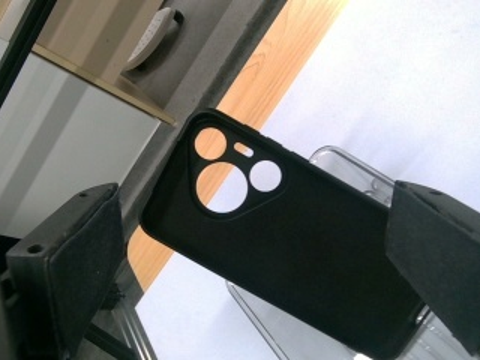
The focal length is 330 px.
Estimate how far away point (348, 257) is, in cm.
17.8
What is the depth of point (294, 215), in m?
0.18
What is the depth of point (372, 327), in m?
0.18
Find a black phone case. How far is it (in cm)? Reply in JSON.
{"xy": [294, 246], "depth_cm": 18.0}
